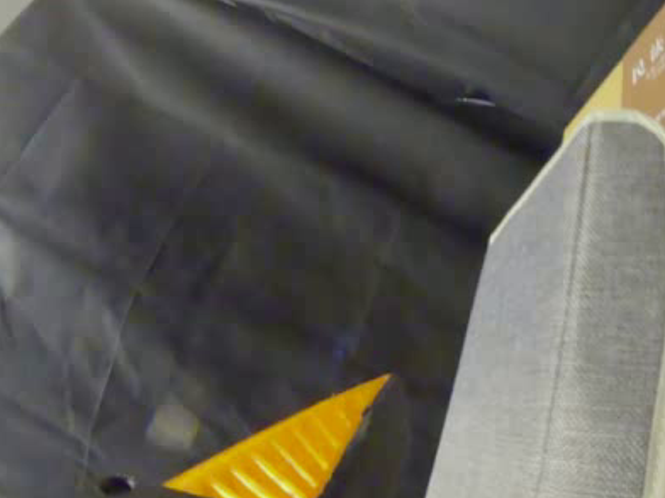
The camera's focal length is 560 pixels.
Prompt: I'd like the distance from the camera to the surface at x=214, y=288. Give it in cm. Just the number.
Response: 96

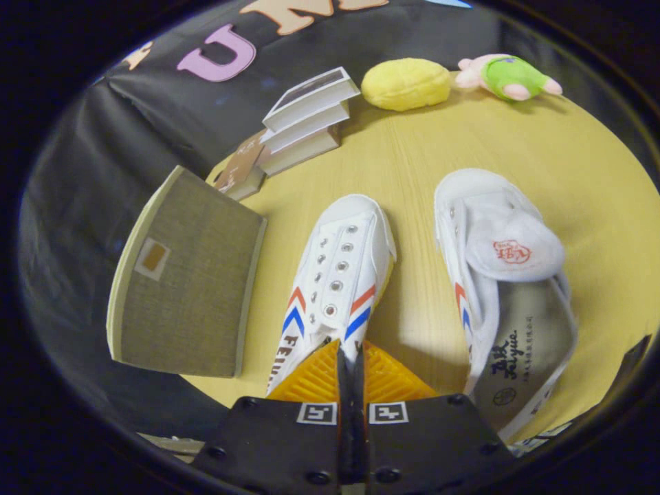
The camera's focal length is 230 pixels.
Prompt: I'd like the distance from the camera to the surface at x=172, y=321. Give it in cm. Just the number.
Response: 19

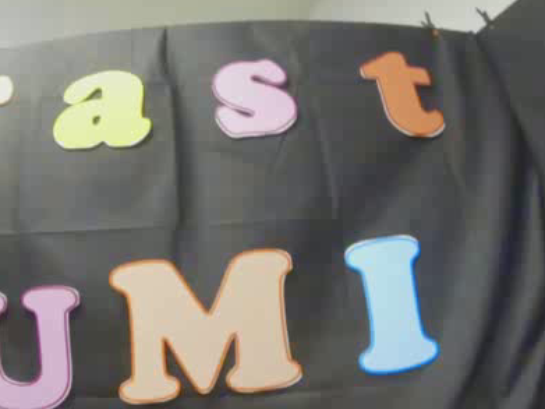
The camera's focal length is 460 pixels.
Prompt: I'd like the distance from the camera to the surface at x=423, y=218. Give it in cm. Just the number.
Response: 96

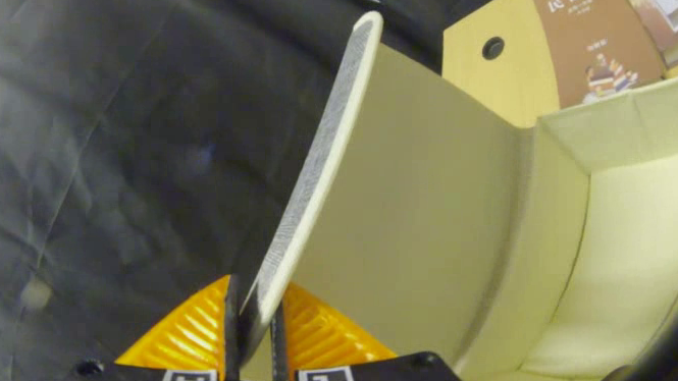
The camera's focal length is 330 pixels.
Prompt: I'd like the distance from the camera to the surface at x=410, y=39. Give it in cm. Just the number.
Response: 82

